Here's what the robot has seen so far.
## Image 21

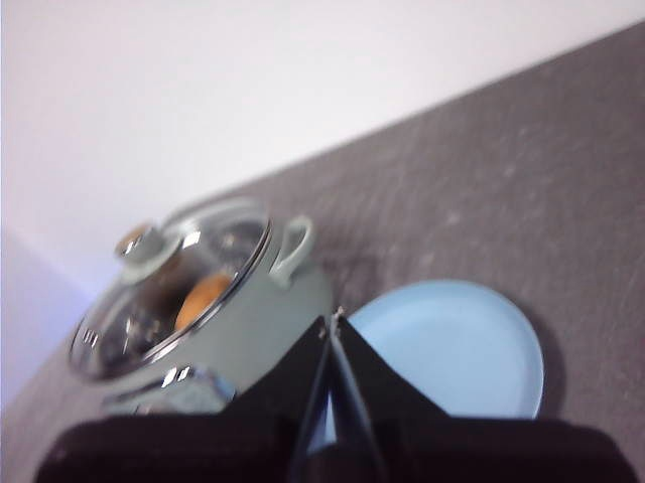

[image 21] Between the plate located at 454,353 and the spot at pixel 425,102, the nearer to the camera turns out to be the plate located at 454,353.
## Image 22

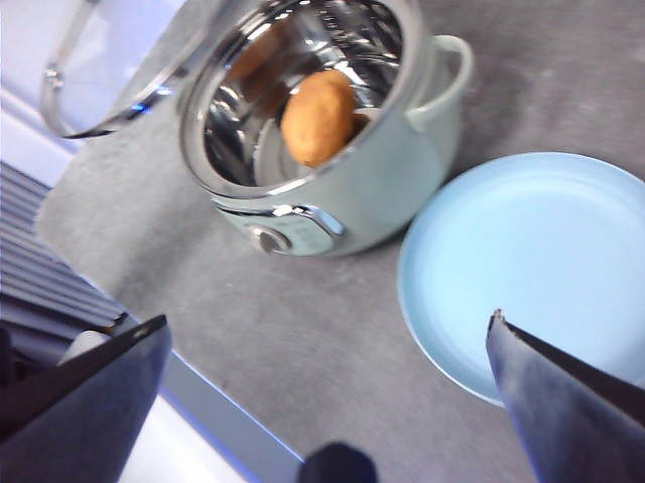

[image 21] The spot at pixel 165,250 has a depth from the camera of 43.2 cm.
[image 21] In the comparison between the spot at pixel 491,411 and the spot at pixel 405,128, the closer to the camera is the spot at pixel 491,411.
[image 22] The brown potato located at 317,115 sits 40.2 cm from the camera.
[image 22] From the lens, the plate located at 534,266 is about 35.6 cm away.
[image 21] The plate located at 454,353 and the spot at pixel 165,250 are 27.6 cm apart.
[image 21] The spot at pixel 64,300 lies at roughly 138.9 cm from the camera.
